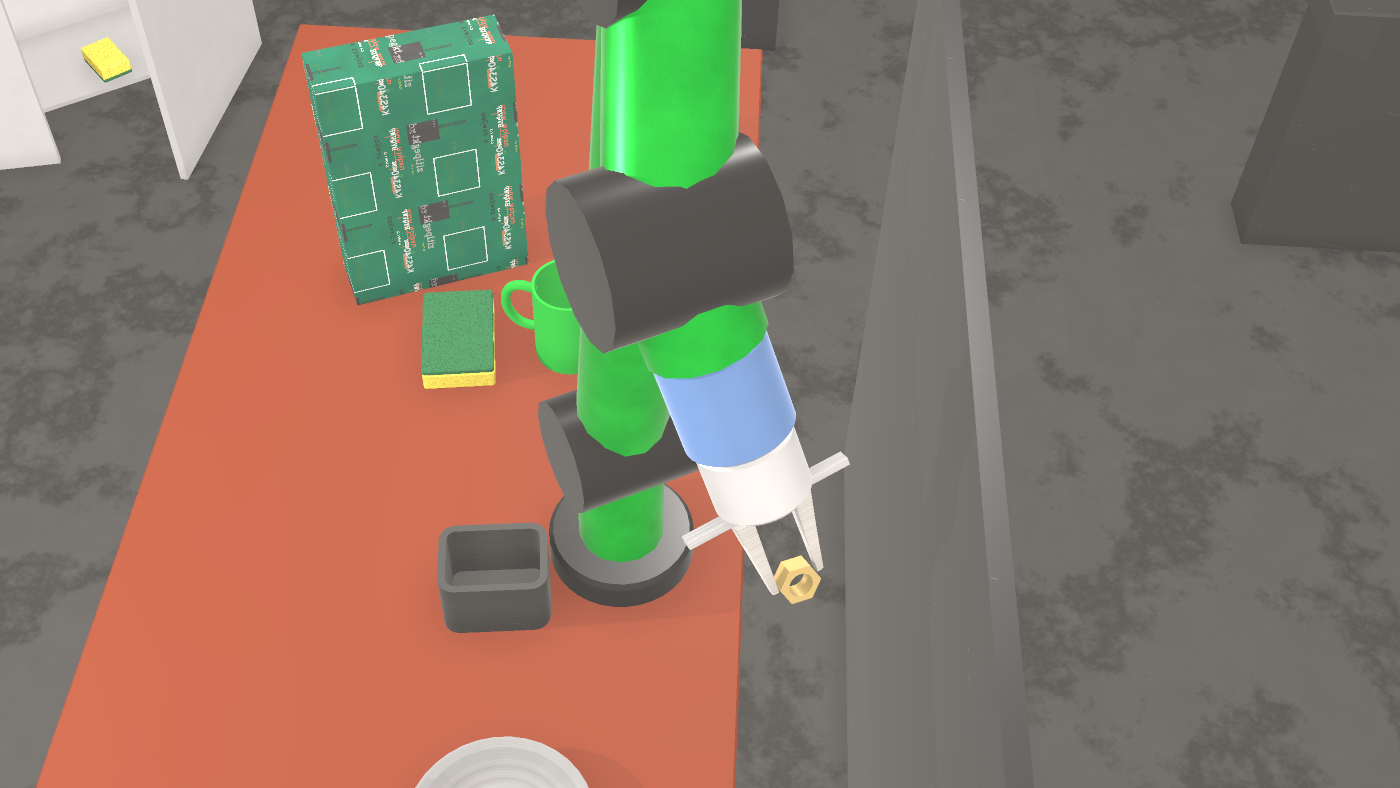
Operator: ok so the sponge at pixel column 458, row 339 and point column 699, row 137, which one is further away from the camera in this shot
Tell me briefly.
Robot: Probably the sponge at pixel column 458, row 339.
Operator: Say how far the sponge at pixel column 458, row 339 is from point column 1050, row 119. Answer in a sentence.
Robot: The distance is about 190 cm.
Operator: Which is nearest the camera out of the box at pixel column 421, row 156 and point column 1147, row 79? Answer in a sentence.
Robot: That would be the box at pixel column 421, row 156.
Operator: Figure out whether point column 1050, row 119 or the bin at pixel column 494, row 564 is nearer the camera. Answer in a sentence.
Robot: The bin at pixel column 494, row 564 is closer to the camera.
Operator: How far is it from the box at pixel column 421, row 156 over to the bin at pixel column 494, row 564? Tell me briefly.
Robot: Around 41 cm, point to point.
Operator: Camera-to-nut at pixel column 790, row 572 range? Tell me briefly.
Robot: Depth: 102 cm.
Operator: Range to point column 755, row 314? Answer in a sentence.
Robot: That's 91 cm.
